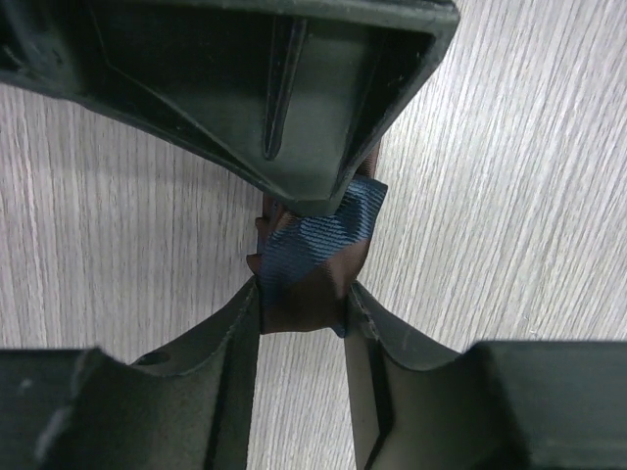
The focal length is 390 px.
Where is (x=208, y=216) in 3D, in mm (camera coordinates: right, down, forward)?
(-41, -8, 150)

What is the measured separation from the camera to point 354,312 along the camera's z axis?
0.113 m

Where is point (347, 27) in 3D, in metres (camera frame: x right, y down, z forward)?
(0.006, -0.038, 0.070)

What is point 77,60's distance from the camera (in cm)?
6.3

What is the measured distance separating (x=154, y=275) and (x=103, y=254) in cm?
2.2

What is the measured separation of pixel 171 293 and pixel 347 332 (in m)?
0.078

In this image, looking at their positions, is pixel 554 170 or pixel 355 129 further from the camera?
pixel 554 170

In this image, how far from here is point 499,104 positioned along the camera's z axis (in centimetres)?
13.7

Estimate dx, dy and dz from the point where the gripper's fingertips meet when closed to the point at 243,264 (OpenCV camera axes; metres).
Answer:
(-0.025, -0.007, 0.007)

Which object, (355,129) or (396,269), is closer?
(355,129)

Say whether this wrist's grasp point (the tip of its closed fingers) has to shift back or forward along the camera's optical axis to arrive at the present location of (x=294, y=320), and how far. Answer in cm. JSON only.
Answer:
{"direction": "back", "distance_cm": 1.8}

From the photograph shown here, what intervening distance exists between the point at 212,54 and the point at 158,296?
4.61 inches

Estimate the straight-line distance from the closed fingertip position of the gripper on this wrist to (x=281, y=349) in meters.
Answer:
0.039

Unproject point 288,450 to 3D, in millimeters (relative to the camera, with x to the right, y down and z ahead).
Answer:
(-13, 105, 188)

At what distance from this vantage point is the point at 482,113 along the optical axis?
0.138 metres

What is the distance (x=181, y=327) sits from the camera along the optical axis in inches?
6.52

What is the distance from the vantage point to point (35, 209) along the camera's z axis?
14.8 centimetres

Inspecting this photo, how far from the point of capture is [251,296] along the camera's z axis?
0.121m

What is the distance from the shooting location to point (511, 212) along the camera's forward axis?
150mm

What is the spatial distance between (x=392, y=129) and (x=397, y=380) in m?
0.099

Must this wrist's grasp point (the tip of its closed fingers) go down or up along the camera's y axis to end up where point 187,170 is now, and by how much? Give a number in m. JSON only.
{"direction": "up", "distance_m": 0.043}

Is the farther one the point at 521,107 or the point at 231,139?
the point at 521,107

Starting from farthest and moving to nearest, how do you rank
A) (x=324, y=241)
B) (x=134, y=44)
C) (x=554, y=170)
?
1. (x=554, y=170)
2. (x=324, y=241)
3. (x=134, y=44)

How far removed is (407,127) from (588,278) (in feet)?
0.331

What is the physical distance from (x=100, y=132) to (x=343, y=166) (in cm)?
9.6

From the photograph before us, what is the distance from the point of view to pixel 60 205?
14.8 cm

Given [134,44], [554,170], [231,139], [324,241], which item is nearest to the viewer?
[134,44]
